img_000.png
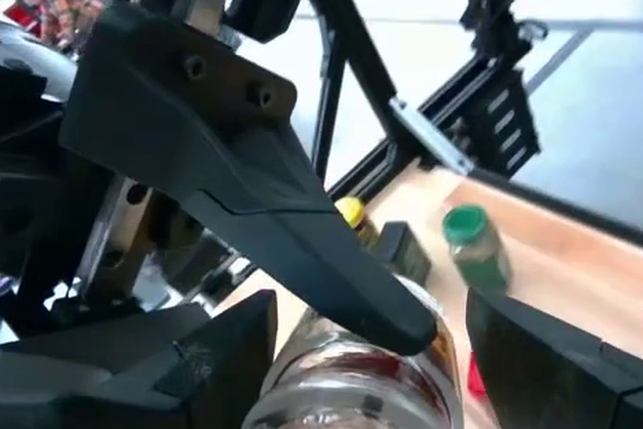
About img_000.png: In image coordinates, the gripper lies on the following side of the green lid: left.
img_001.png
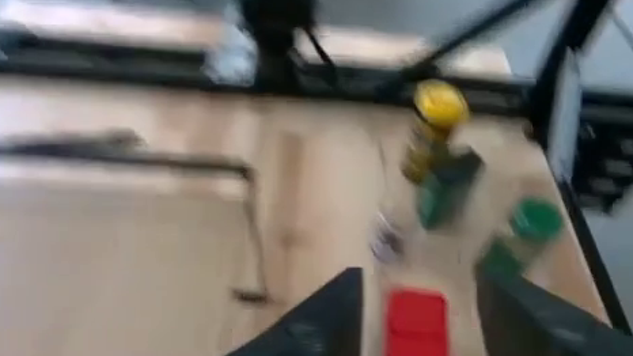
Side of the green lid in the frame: right.
